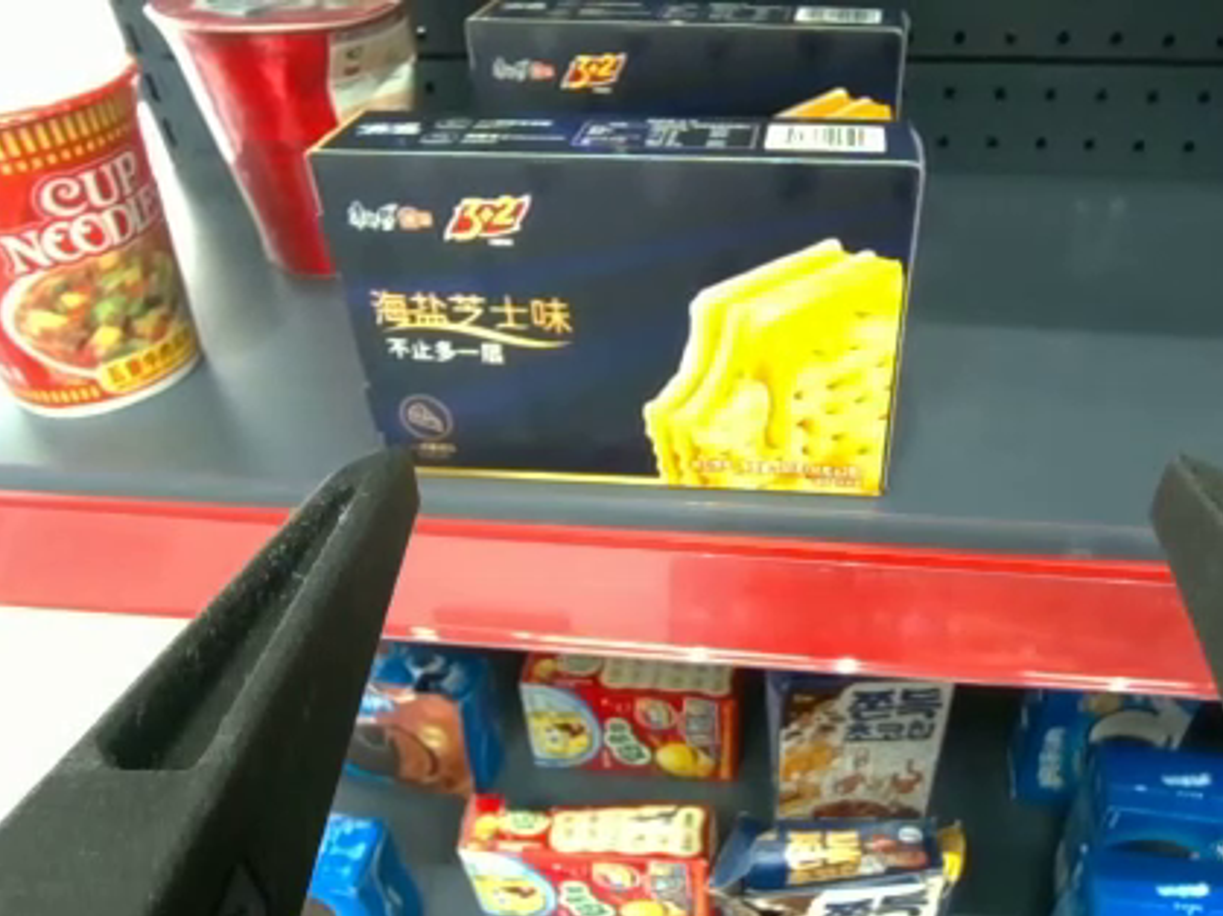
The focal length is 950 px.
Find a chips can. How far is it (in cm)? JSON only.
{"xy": [24, 191], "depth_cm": 30.8}
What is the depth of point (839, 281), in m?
0.276
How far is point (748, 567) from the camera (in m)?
0.312
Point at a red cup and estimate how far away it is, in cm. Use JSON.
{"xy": [296, 62], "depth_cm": 38.7}
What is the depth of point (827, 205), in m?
0.264
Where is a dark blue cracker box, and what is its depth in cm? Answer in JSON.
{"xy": [570, 56], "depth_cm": 37.0}
